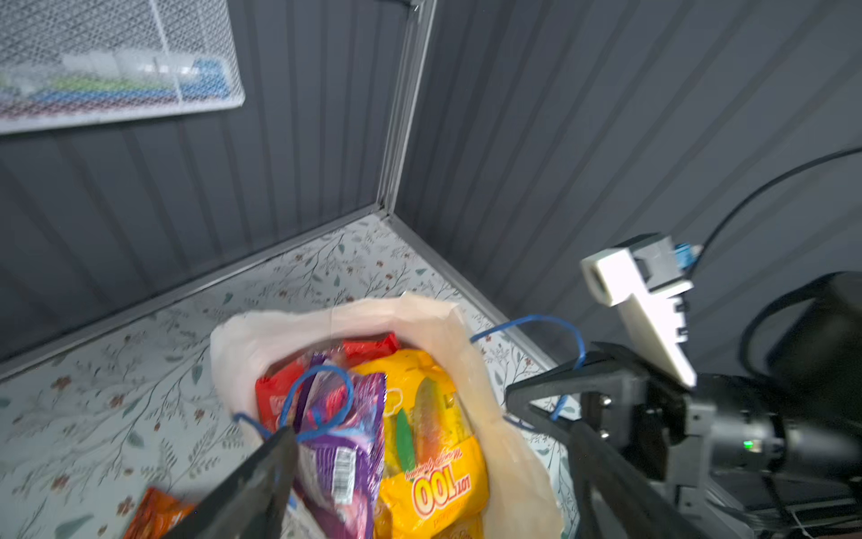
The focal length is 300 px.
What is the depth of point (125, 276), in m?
0.486
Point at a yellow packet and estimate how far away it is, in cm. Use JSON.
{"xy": [435, 474], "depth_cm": 30.6}
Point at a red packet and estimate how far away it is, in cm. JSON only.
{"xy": [360, 351], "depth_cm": 38.4}
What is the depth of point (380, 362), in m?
0.360
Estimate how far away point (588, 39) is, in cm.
43.6
